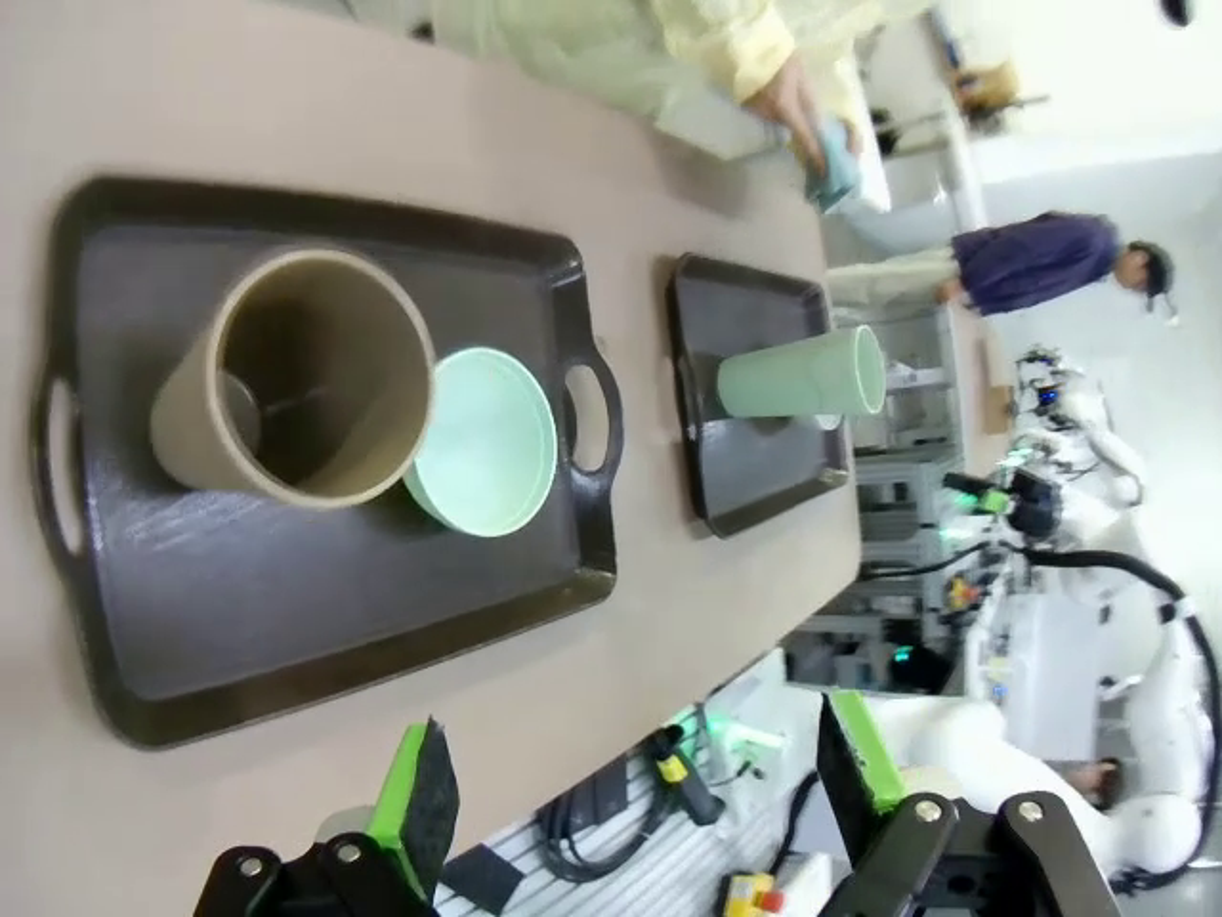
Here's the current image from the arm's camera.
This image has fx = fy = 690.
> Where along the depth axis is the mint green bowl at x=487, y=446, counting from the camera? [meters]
Approximately 0.417 m
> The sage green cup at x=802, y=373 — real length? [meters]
Approximately 0.180 m
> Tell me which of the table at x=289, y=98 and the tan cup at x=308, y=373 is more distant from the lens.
The table
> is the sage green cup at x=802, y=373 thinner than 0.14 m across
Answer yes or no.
Yes
